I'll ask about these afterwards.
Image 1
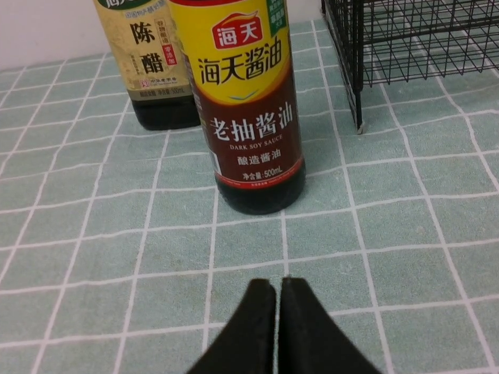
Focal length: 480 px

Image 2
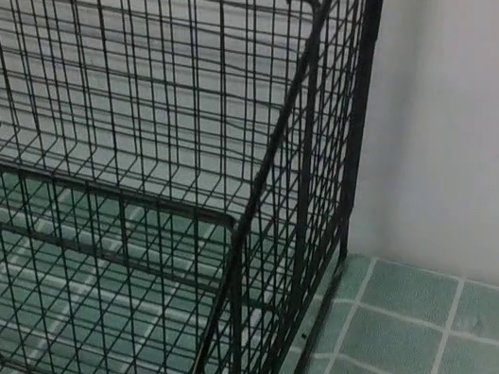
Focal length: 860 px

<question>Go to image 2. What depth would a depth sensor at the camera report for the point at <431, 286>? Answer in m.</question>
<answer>approx. 0.485 m</answer>
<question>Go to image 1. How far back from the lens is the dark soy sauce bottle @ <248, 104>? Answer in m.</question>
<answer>approx. 0.271 m</answer>
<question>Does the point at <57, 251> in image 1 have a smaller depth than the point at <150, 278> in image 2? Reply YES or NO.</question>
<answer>YES</answer>
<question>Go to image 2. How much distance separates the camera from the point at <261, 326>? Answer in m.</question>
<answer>approx. 0.386 m</answer>
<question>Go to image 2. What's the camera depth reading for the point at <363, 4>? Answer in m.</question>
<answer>approx. 0.385 m</answer>
